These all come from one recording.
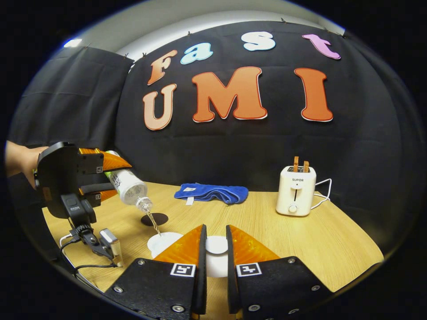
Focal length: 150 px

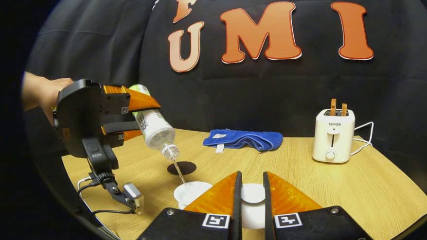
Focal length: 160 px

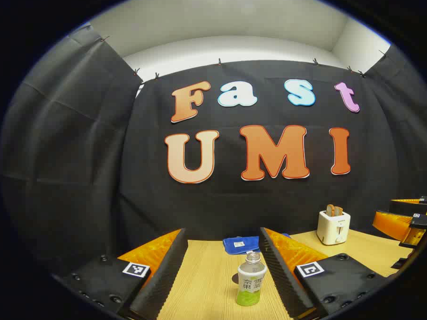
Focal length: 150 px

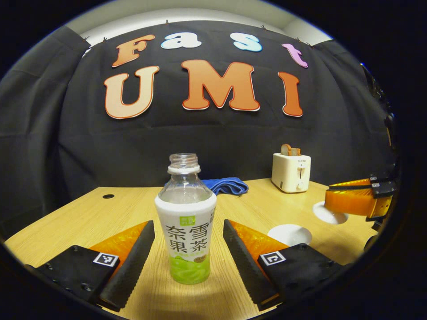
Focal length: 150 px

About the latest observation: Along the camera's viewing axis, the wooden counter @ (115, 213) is 12.9in out.
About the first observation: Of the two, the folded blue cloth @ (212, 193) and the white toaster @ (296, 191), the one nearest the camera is the white toaster.
